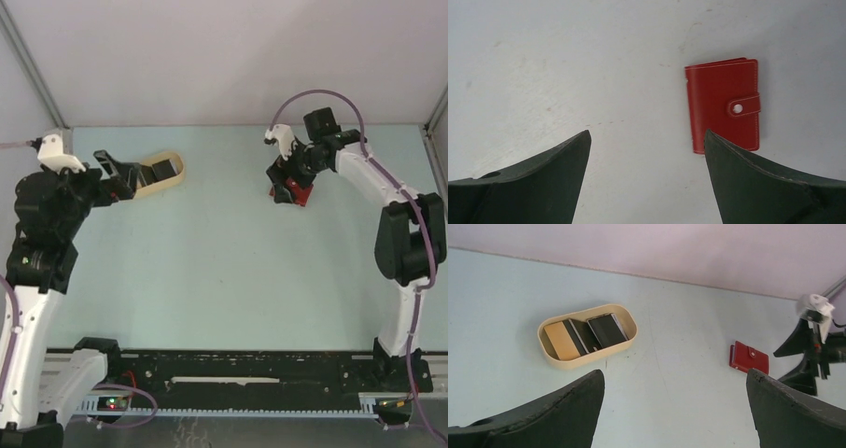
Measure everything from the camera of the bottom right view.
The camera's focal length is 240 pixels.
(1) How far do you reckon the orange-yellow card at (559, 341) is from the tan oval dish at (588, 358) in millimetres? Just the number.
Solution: 61
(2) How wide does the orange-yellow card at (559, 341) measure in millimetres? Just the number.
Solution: 35
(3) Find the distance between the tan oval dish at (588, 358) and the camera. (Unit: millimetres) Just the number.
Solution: 468
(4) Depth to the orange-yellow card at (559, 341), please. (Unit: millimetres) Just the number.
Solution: 450
